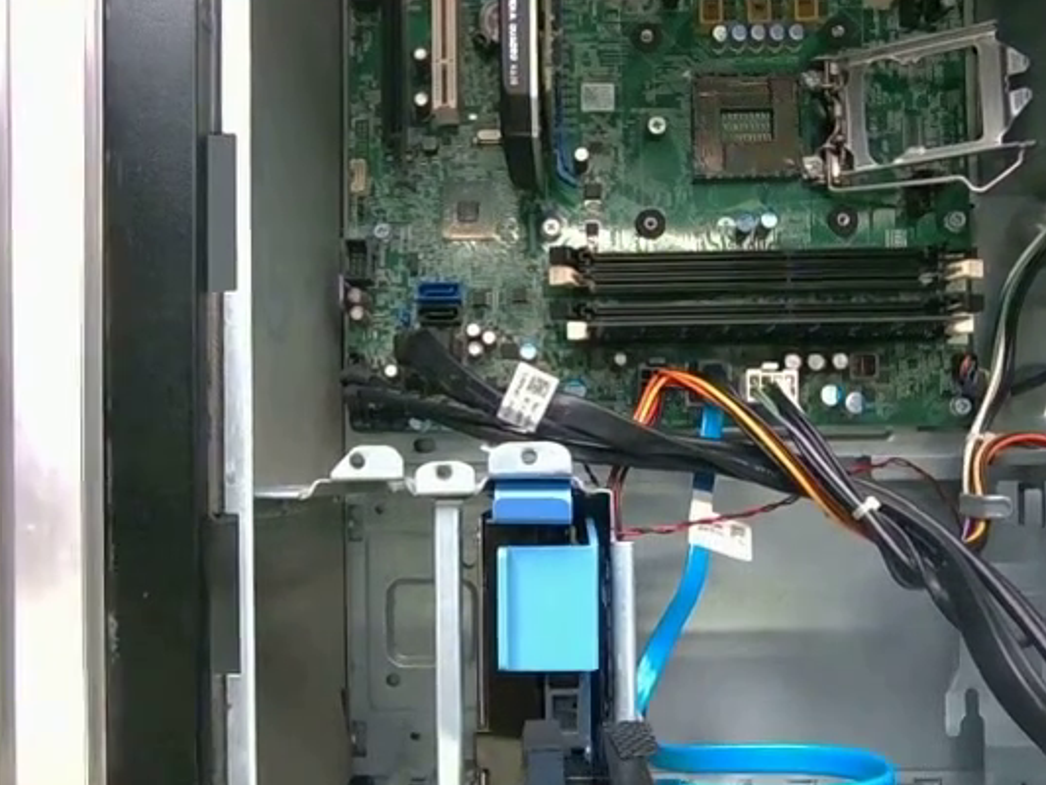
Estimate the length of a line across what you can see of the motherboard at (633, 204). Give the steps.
True size ≈ 24.0 cm
Edge pixels: (348, 204), (968, 204)
Size in pixels = 968 - 348 = 620 px
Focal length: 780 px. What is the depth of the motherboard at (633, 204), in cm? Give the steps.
Depth = focal length × true size / size in pixels = 780 × 24.0 / 620 = 30.2 cm
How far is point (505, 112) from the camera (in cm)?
23.9
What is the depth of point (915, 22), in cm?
30.0
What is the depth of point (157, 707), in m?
0.15
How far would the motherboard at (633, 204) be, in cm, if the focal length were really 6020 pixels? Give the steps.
Depth = focal length × true size / size in pixels = 6020 × 24.0 / 620 = 233.0 cm
